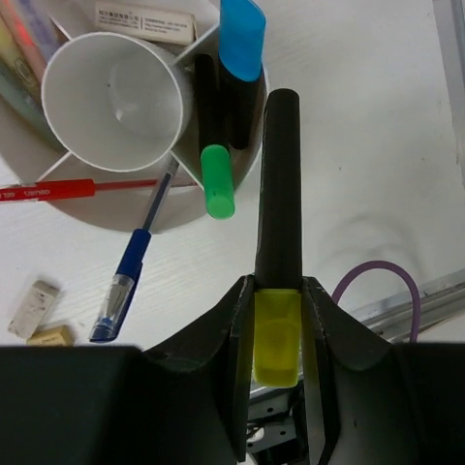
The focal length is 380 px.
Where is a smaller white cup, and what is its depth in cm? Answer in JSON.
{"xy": [117, 97], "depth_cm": 25.5}
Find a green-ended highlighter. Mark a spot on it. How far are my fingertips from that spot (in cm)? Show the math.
Where the fingertips would meet: at (276, 284), depth: about 14.9 cm
Green-ended highlighter: at (212, 133), depth: about 21.0 cm
Forward = object depth - fingertip depth = 21.0 - 14.9 = 6.1 cm
Right of the fingertips: about -3.5 cm
Down from the fingertips: about -7.5 cm
Straight-line distance = sqrt(forward^2 + right^2 + down^2) = sqrt(6.1^2 + (-3.5)^2 + (-7.5)^2) = 10.3 cm
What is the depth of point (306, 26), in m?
0.275
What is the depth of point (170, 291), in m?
0.345
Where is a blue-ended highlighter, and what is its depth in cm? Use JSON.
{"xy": [242, 18], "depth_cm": 16.6}
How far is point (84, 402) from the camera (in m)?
0.031
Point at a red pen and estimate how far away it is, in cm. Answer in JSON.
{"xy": [46, 191], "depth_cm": 19.8}
